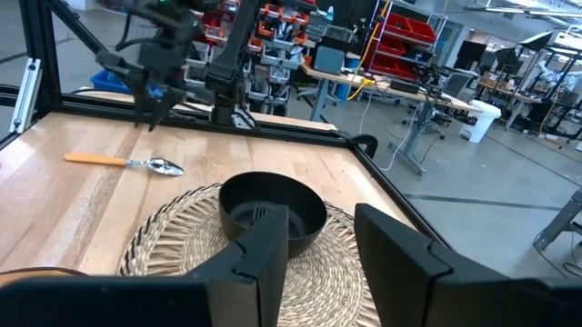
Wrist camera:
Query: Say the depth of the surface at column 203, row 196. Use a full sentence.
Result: From where the picture was taken, the surface at column 203, row 196 is about 0.491 metres away.
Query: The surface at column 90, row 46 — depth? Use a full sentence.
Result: Relative to the camera, the surface at column 90, row 46 sits at a depth of 0.580 metres.
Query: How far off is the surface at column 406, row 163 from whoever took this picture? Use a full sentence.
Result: Looking through the camera, the surface at column 406, row 163 is about 3.231 metres away.
